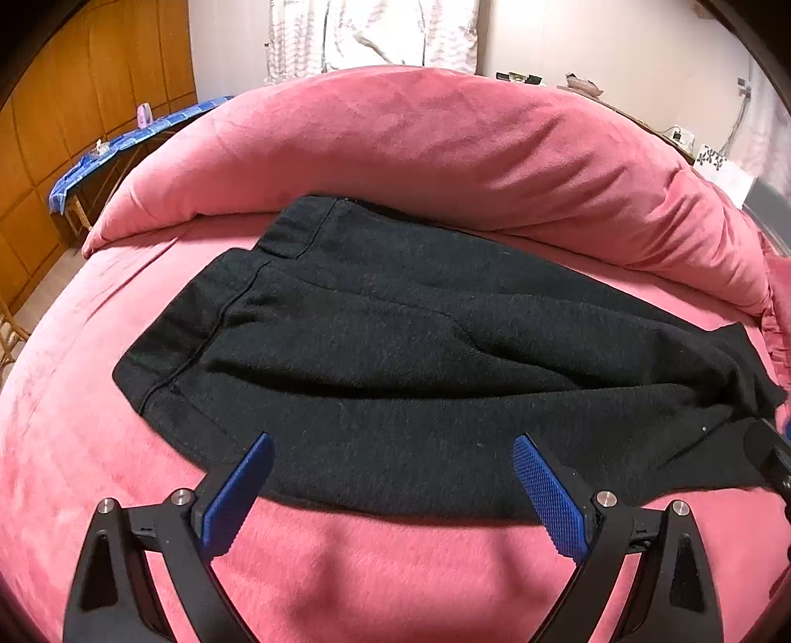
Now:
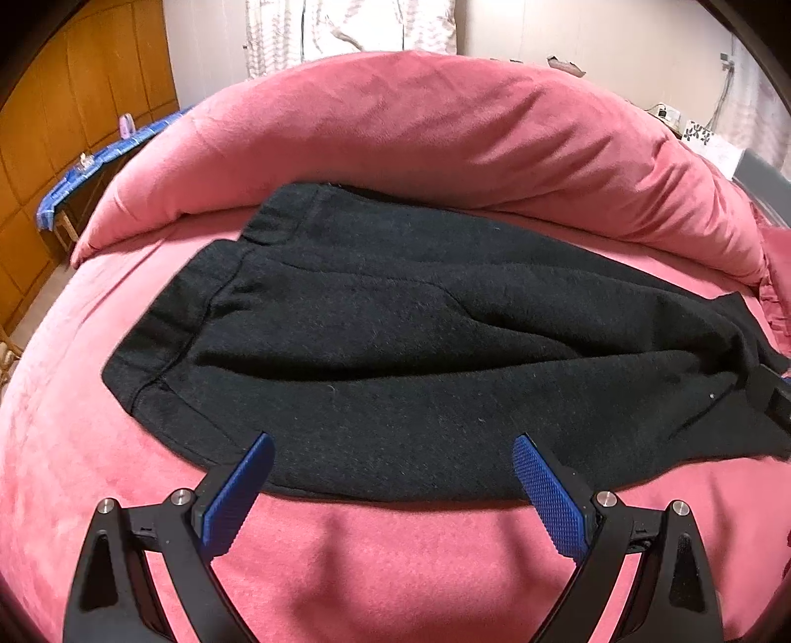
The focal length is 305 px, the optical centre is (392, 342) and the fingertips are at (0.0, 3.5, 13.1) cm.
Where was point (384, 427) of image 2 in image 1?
[388, 446]
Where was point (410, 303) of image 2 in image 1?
[420, 331]
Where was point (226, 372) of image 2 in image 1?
[237, 381]
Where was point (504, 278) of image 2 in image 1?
[511, 310]
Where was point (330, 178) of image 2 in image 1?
[347, 193]
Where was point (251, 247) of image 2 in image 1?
[267, 259]
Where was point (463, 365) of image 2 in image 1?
[467, 393]
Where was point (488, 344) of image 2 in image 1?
[491, 375]
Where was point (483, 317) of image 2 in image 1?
[488, 348]
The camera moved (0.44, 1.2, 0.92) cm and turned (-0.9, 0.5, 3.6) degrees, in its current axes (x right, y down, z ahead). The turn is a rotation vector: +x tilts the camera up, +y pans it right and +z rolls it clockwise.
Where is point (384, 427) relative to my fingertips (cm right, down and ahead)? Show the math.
In image 1: (388, 446)
Lens distortion: too large to triangulate
Depth by eye ~ 17.0 cm
Right of the camera ~ -0.4 cm
Down from the camera ~ 4.9 cm
From the fingertips = (right, down, depth) - fingertips = (-0.4, 4.9, 17.0) - (0.0, 3.5, 13.1) = (-0.4, 1.4, 3.9) cm
Would the fingertips close on that exact spot? no
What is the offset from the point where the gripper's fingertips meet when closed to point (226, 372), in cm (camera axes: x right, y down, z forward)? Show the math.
In image 1: (237, 381)
Lens distortion: too large to triangulate
Depth by eye ~ 19.2 cm
Right of the camera ~ -11.7 cm
Down from the camera ~ 2.1 cm
From the fingertips = (right, down, depth) - fingertips = (-11.7, 2.1, 19.2) - (0.0, 3.5, 13.1) = (-11.7, -1.4, 6.1) cm
Would the fingertips close on that exact spot? no
